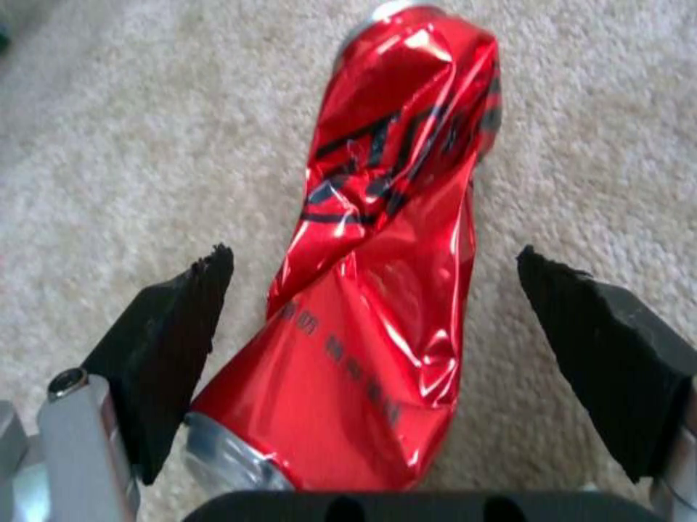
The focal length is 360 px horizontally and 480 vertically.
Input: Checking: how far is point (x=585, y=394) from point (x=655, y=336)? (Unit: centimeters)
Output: 2.1 cm
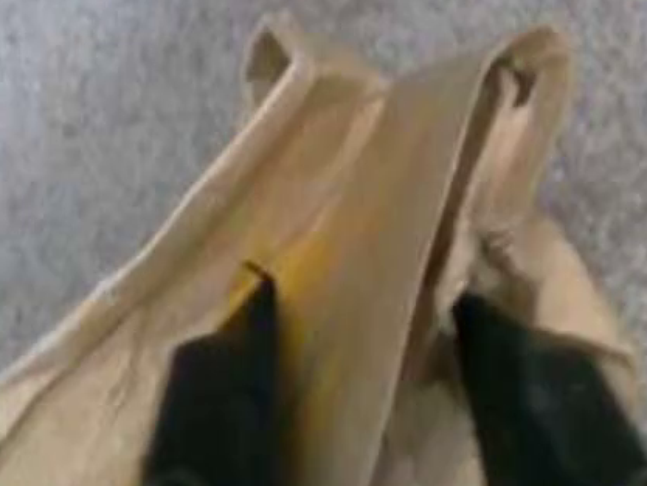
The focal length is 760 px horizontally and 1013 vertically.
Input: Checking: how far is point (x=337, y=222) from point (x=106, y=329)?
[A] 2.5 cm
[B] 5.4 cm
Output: B
